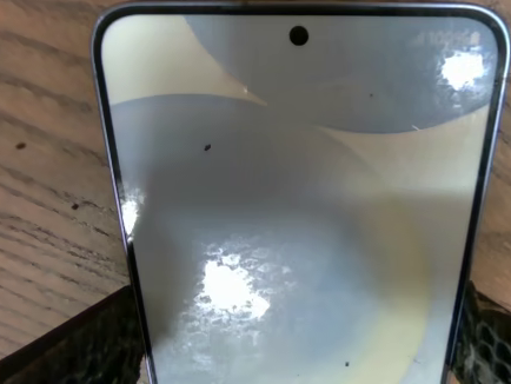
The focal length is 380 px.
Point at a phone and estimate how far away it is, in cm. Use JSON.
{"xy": [300, 114], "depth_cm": 7.4}
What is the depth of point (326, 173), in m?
0.078
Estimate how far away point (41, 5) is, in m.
0.075
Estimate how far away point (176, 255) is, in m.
0.085
